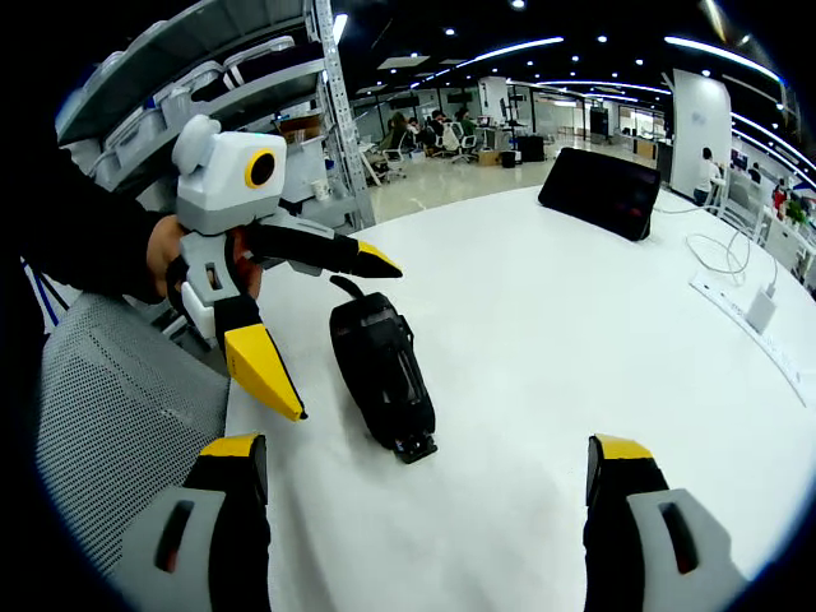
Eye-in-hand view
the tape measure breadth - 0.04 m
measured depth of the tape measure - 0.15 m
